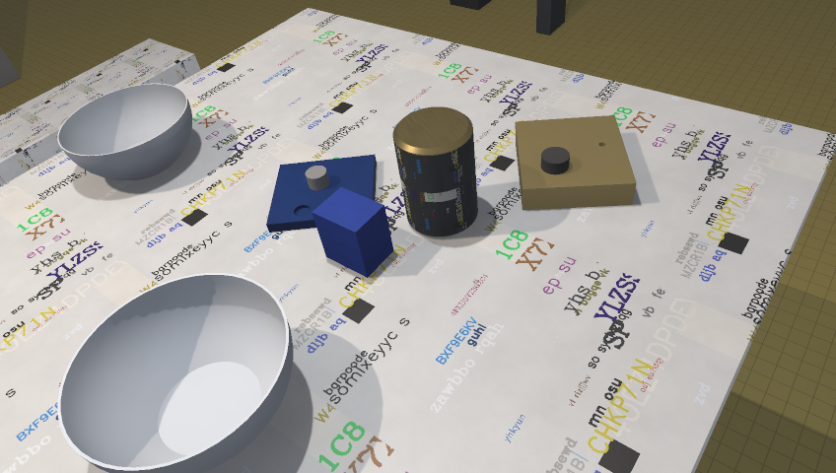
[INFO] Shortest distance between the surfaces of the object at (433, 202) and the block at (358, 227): 1.2 inches
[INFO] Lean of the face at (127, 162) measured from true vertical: 11 deg
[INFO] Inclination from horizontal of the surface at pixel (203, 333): 47 deg
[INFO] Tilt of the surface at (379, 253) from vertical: 0 deg
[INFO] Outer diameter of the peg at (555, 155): 1.1 inches
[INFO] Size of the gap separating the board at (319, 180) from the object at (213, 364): 5.3 inches
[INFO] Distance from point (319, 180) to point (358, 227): 5.4 inches
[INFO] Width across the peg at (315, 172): 0.9 inches
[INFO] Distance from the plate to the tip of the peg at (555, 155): 0.6 inches
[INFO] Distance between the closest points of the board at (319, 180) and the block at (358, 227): 0.5 inches
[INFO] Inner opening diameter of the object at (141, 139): 5.9 inches
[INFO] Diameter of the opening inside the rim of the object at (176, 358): 6.4 inches
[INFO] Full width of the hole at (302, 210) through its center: 0.7 inches
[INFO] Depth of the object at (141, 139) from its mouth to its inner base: 2.4 inches
